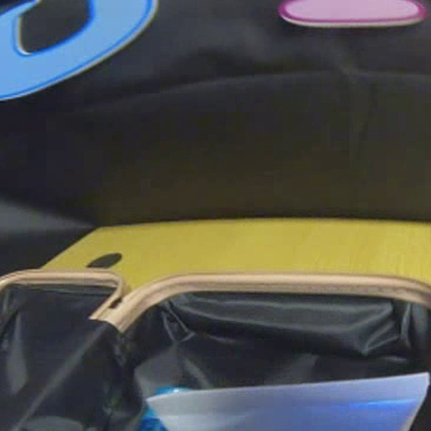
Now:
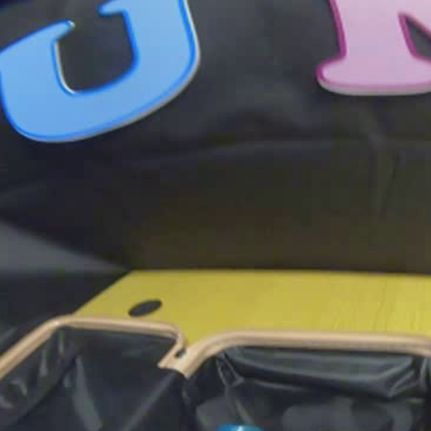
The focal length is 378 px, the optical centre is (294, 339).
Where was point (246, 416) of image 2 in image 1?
[203, 379]
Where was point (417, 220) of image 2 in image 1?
[401, 160]
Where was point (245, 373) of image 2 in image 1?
[196, 326]
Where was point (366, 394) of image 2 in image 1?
[335, 351]
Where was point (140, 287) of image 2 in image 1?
[103, 242]
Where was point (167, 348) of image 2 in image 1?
[105, 298]
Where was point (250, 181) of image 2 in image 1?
[212, 121]
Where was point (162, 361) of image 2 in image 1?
[95, 313]
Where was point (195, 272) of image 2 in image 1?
[160, 227]
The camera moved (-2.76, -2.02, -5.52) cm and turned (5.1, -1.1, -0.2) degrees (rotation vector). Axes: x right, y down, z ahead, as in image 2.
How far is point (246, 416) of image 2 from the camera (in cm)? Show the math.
Match in image 1: (203, 379)
Lens distortion: too large to triangulate
Estimated depth ≈ 32.4 cm
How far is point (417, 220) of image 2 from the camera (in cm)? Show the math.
Match in image 1: (401, 160)
Lens distortion: too large to triangulate
Estimated depth ≈ 41.1 cm
